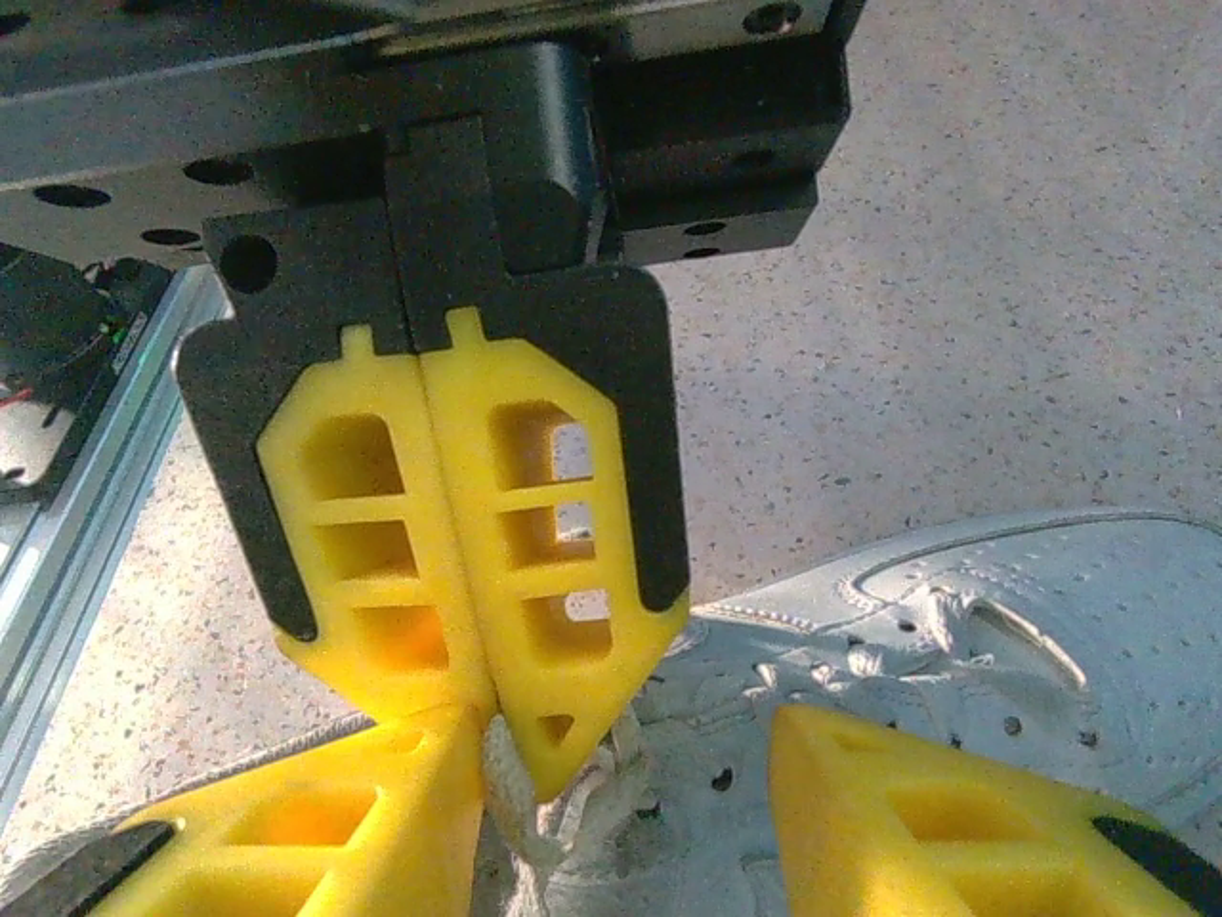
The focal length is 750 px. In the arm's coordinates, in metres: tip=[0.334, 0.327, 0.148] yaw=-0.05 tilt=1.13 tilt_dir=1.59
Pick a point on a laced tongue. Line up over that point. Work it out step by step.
Laced tongue: pixel (608, 791)
Spot straight below the gripper: (624, 744)
Error right in the picture ≈ -0.007 m
Error up in the picture ≈ 0.003 m
Picture right, in the arm's axes = (cos(yaw), sin(yaw)) = (cos(-0.05), sin(-0.05)) = (0.999, -0.050)
Picture up, in the arm's axes = (-sin(yaw), cos(yaw)) = (0.050, 0.999)
Move = error right × picture right + error up × picture up = -0.007 × (0.999, -0.050) + 0.003 × (0.050, 0.999) = (-0.007, 0.003) m
Target = tip + move = (0.334, 0.327) + (-0.007, 0.003) = (0.327, 0.330) m
Length of the move = √((-0.007)² + 0.003²) = 0.008 m
Lined up before the move (within 0.02 m)? 0.008 < 0.02, so yes
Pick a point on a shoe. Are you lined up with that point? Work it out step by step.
Shoe: pixel (1045, 644)
Spot straight below the gripper: (624, 744)
Error right in the picture ≈ 0.081 m
Error up in the picture ≈ 0.037 m
Picture right, in the arm's axes = (cos(yaw), sin(yaw)) = (cos(-0.05), sin(-0.05)) = (0.999, -0.050)
Picture up, in the arm's axes = (-sin(yaw), cos(yaw)) = (0.050, 0.999)
Move = error right × picture right + error up × picture up = 0.081 × (0.999, -0.050) + 0.037 × (0.050, 0.999) = (0.083, 0.033) m
Target = tip + move = (0.334, 0.327) + (0.083, 0.033) = (0.417, 0.360) m
Length of the move = √(0.083² + 0.033²) = 0.089 m
Lined up (within 0.02 m)? 0.089 ≥ 0.02, so no
